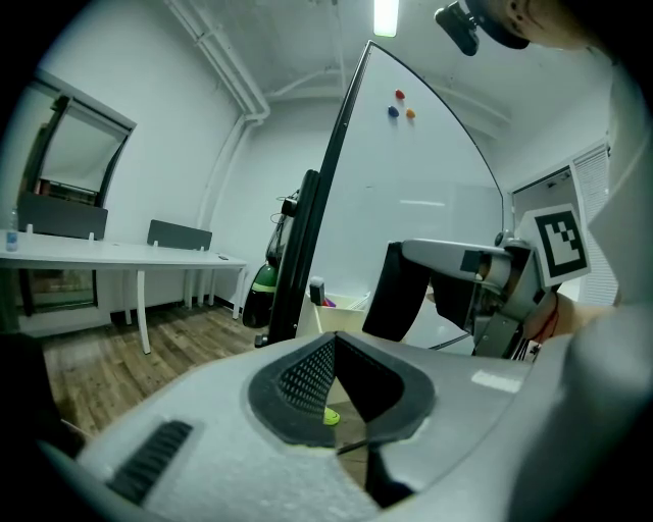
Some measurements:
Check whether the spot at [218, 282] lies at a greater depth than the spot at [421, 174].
Yep.
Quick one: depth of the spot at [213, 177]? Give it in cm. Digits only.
155
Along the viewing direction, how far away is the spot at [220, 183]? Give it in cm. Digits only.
168
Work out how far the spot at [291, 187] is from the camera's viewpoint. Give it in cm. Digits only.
178
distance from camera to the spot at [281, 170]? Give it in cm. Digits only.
178
